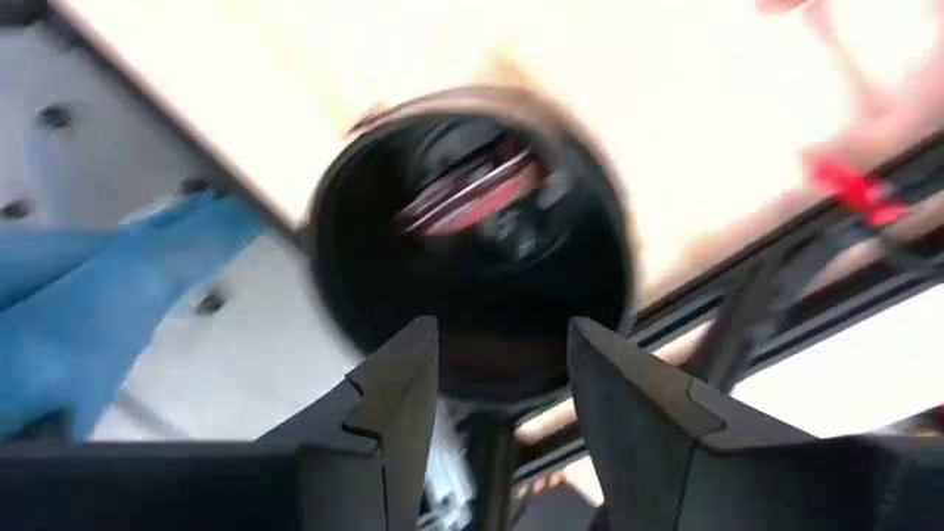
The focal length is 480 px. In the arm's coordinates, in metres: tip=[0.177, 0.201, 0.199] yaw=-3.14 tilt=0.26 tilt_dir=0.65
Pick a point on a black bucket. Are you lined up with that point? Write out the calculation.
Black bucket: at (332, 220)
Spot straight below the gripper: (562, 127)
Offset right in the image ~ -0.095 m
Offset up in the image ~ -0.022 m
Image right, in the arm's axes = (cos(yaw), sin(yaw)) = (cos(-3.14), sin(-3.14)) = (-1.000, -0.002)
Image up, in the arm's axes = (-sin(yaw), cos(yaw)) = (0.002, -1.000)
Move = offset right * image right + offset up * image up = -0.095 * (-1.000, -0.002) + (-0.022) * (0.002, -1.000) = (0.095, 0.022) m
Goal = tip + move = (0.177, 0.201) + (0.095, 0.022) = (0.272, 0.223) m
Distance to move = sqrt(0.095**2 + 0.022**2) = 0.098 m
Lined up (within 0.02 m)? 0.098 >= 0.02, so no
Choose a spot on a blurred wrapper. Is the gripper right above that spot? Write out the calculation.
Blurred wrapper: at (466, 185)
Spot straight below the gripper: (562, 127)
Offset right in the image ~ -0.051 m
Offset up in the image ~ -0.030 m
Image right, in the arm's axes = (cos(yaw), sin(yaw)) = (cos(-3.14), sin(-3.14)) = (-1.000, -0.002)
Image up, in the arm's axes = (-sin(yaw), cos(yaw)) = (0.002, -1.000)
Move = offset right * image right + offset up * image up = -0.051 * (-1.000, -0.002) + (-0.030) * (0.002, -1.000) = (0.051, 0.030) m
Goal = tip + move = (0.177, 0.201) + (0.051, 0.030) = (0.228, 0.231) m
Distance to move = sqrt(0.051**2 + 0.030**2) = 0.059 m
Lined up (within 0.02 m)? 0.059 >= 0.02, so no
